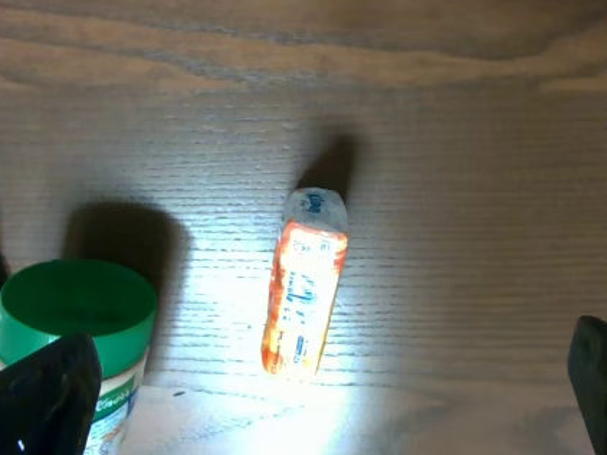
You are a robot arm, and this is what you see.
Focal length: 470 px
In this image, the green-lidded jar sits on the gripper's left.
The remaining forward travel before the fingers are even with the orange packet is 3.3 in.
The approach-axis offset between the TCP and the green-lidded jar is 3.4 in.
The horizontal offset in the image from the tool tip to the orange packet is 0.3 in to the left.
